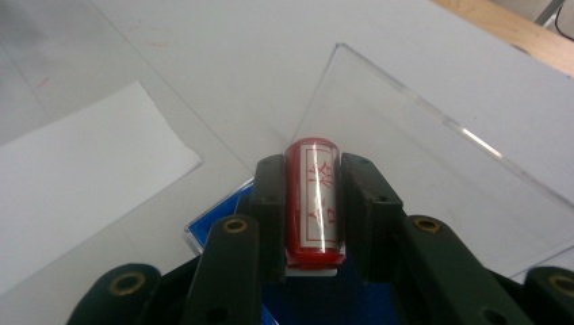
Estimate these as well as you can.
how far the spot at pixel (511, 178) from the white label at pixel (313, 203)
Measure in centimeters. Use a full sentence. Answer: The distance of the spot at pixel (511, 178) from the white label at pixel (313, 203) is about 21.3 cm.
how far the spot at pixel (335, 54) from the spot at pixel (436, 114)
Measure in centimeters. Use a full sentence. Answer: The distance of the spot at pixel (335, 54) from the spot at pixel (436, 114) is about 10.9 cm.
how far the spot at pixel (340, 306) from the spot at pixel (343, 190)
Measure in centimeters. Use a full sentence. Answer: The distance of the spot at pixel (340, 306) from the spot at pixel (343, 190) is about 9.9 cm.
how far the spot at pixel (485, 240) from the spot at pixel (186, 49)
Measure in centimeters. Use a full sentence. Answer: The distance of the spot at pixel (485, 240) from the spot at pixel (186, 49) is about 29.5 cm.
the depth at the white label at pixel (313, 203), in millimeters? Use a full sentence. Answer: From the lens, the white label at pixel (313, 203) is about 88 mm away.
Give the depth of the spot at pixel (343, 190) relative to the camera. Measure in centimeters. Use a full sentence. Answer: The distance from the camera to the spot at pixel (343, 190) is 9.3 cm.
